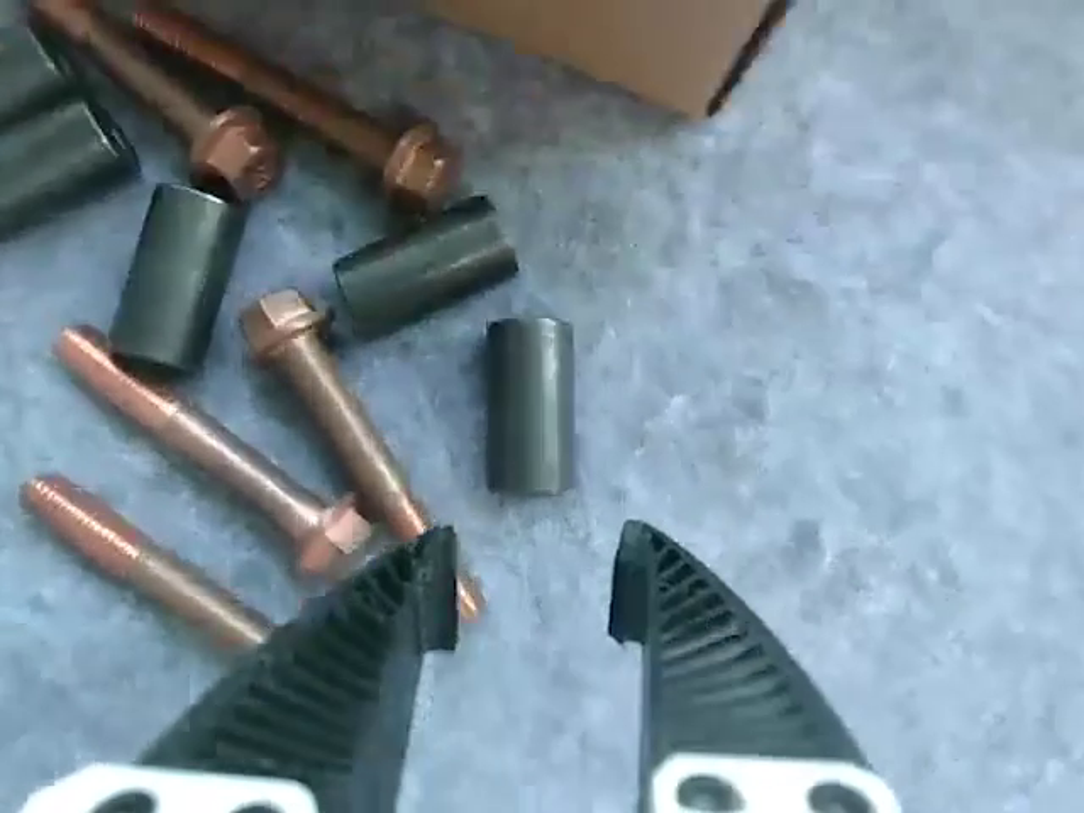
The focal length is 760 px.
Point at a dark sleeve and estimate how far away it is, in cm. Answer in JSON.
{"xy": [530, 407], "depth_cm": 15.5}
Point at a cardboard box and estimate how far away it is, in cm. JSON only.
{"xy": [593, 33], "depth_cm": 15.3}
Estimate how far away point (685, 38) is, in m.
0.144
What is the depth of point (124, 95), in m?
0.163
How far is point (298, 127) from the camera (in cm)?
16.3
